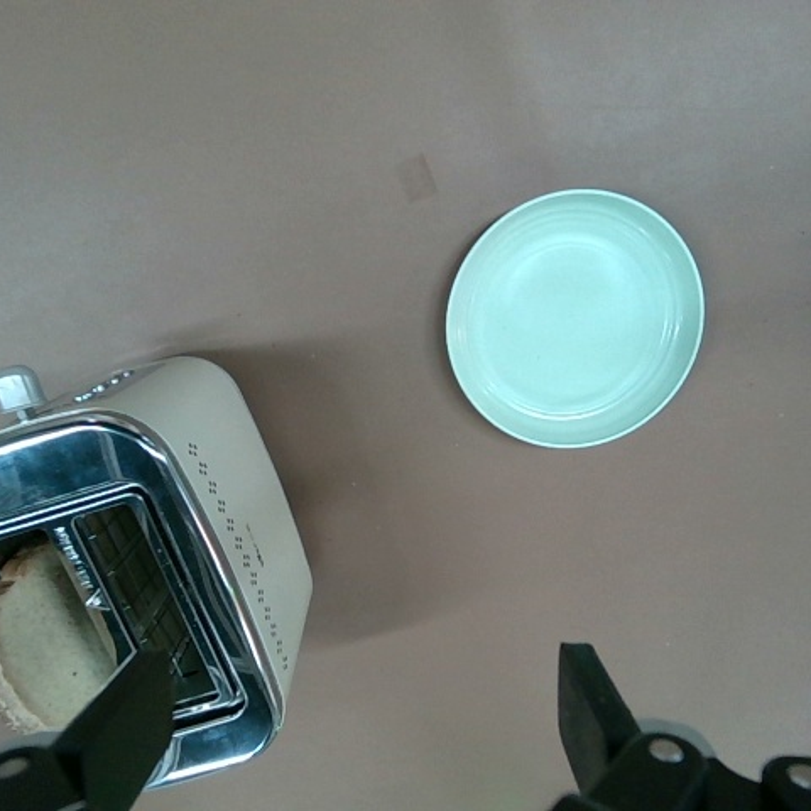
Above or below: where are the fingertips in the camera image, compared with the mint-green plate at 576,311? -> below
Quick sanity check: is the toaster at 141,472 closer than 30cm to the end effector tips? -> yes
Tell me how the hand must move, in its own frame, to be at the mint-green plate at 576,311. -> right by 14.0cm, then up by 11.0cm, then forward by 36.2cm
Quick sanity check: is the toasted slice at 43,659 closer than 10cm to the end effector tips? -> no
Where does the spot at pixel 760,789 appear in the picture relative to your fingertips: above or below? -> below
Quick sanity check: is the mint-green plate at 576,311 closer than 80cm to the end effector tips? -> yes
